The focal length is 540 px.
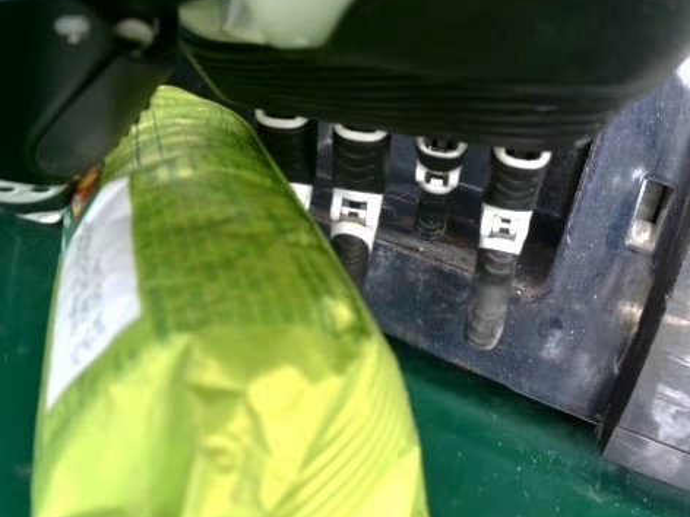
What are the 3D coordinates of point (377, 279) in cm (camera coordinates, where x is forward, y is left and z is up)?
(21.7, -1.3, -0.8)

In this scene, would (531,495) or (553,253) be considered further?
(553,253)

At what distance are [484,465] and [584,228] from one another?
8.8cm

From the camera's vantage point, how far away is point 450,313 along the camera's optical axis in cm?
20.3

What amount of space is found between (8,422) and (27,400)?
11 mm

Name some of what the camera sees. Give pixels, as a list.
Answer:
- packet [236, 406]

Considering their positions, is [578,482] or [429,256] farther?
[429,256]

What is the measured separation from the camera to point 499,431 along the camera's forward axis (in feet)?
0.608

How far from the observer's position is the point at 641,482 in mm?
164

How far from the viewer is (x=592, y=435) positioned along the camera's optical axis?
0.646 ft

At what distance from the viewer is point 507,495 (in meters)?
0.146

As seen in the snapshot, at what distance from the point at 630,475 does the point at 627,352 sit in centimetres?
4.7

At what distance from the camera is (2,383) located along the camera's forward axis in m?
0.129

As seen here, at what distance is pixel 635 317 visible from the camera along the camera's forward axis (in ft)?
0.560

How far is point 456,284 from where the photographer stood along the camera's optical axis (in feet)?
0.662

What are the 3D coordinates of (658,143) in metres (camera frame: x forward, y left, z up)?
(0.165, -0.107, 0.040)

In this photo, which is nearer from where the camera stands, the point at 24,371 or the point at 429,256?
the point at 24,371

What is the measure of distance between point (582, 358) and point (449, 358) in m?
0.050
